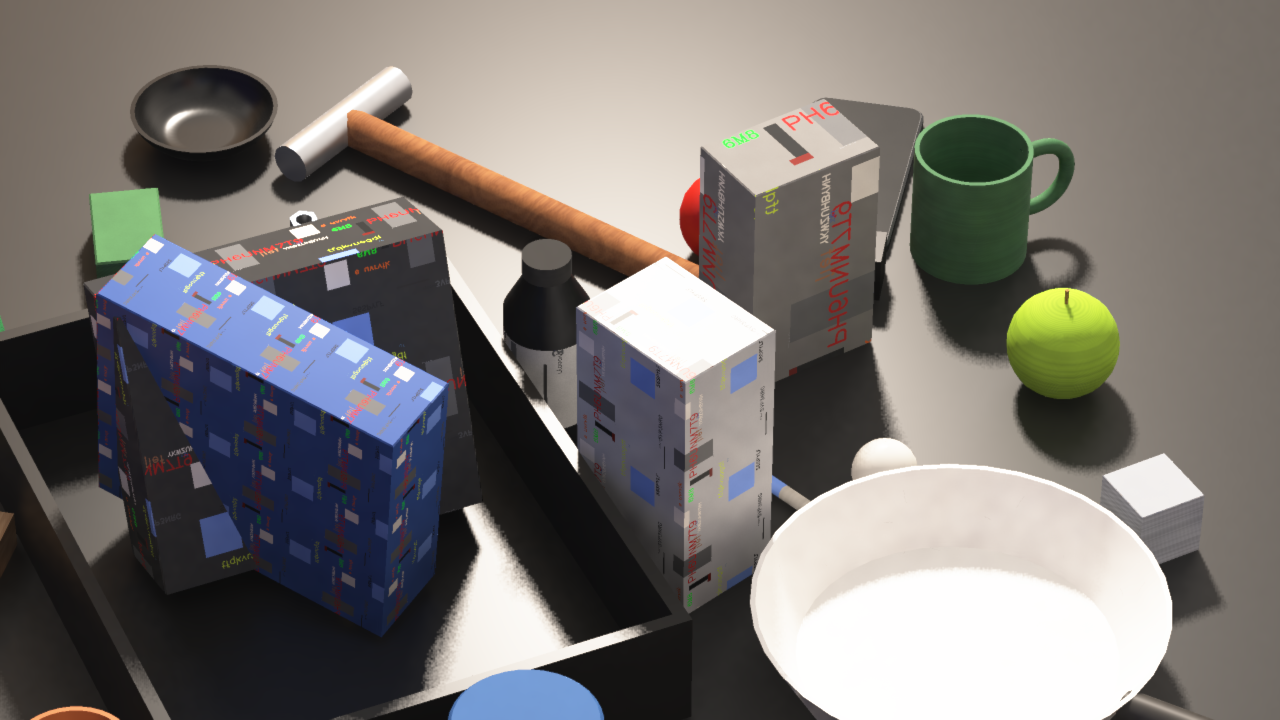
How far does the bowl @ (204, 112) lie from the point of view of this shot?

9.8 ft.

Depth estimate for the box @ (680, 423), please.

8.3 ft from the camera.

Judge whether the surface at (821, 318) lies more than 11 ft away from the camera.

No

